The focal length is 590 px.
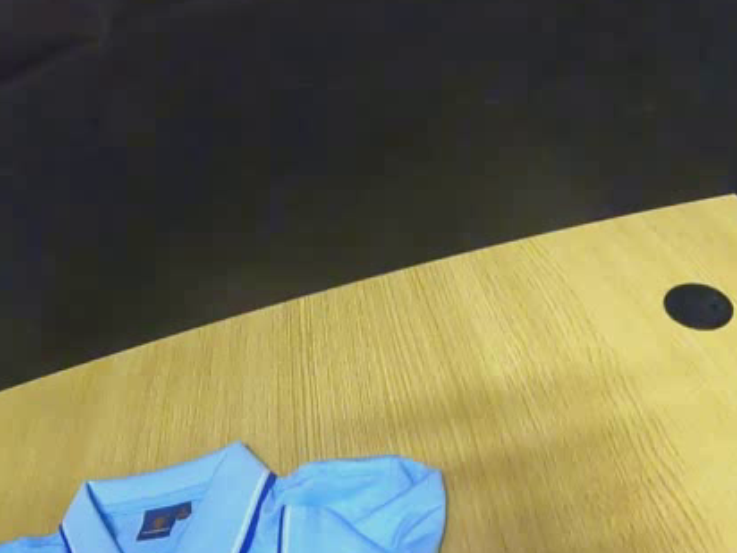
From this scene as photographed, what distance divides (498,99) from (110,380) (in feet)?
1.374

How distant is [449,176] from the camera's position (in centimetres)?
42.7

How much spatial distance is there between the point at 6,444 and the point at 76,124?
34.0cm

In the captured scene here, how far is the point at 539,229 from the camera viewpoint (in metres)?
0.486

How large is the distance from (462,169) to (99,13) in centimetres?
28.2

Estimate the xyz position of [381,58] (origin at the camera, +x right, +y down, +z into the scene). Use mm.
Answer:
(9, -161, 347)

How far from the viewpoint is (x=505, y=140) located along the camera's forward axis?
40.6cm

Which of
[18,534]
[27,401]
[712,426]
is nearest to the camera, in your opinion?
[712,426]

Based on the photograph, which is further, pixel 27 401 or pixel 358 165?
pixel 27 401

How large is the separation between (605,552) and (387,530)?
0.391 ft

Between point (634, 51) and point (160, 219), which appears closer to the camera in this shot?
point (634, 51)

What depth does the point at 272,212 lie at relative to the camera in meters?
0.427

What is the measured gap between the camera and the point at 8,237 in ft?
1.284

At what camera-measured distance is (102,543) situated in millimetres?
310

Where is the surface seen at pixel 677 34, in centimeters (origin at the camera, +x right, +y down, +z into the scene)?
(22.0, -21.2, 34.1)

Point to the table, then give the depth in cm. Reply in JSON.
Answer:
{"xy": [730, 507], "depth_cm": 24.2}

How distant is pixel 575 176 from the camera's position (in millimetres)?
442

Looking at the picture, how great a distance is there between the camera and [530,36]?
34.3 centimetres
